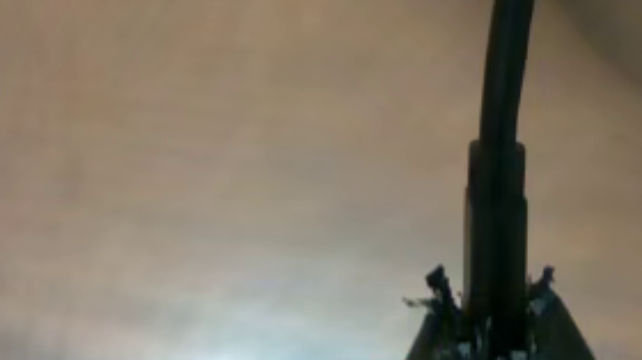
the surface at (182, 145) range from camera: 24.4cm
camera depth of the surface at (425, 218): 23.6cm
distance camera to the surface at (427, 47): 23.3cm
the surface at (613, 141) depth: 22.8cm
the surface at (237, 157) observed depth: 24.2cm
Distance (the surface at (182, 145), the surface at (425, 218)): 7.9cm
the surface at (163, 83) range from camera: 24.4cm
